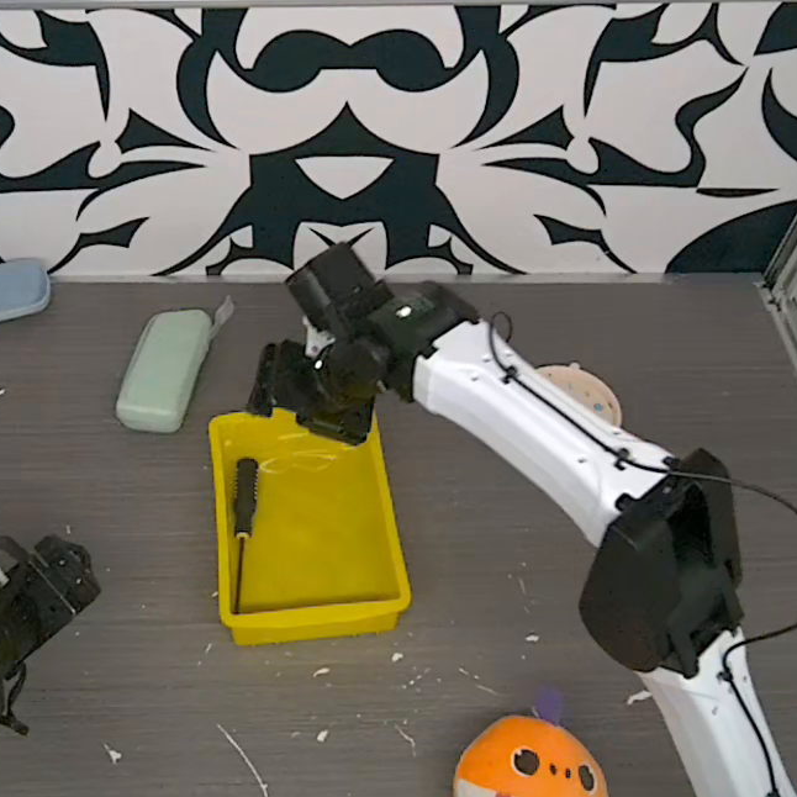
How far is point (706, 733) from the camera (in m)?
0.622
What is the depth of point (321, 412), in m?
0.832
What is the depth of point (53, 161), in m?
1.143
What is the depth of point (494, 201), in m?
1.185
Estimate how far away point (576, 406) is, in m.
0.623
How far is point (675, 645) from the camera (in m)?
0.585
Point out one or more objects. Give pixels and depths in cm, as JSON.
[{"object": "black handled screwdriver", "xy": [247, 466], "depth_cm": 102.8}, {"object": "orange shark plush toy", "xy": [528, 784], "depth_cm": 75.2}, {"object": "green zippered case", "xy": [161, 381], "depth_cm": 108.5}]
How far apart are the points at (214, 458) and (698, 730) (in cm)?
52.1
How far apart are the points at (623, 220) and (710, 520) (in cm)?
72.3
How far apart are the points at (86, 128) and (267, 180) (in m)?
0.224
